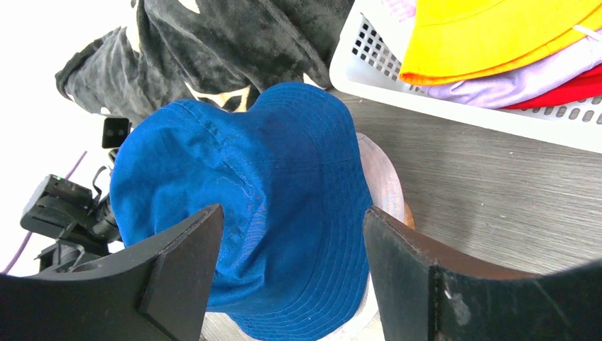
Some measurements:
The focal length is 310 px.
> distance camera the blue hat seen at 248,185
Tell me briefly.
About 201 mm from the camera.
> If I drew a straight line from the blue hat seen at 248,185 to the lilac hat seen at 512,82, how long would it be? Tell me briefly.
Close to 260 mm.
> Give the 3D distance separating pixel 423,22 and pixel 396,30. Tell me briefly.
My estimate is 27 mm.
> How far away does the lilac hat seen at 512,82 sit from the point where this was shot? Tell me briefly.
Depth: 280 mm.
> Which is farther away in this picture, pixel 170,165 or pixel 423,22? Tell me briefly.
Farther: pixel 423,22
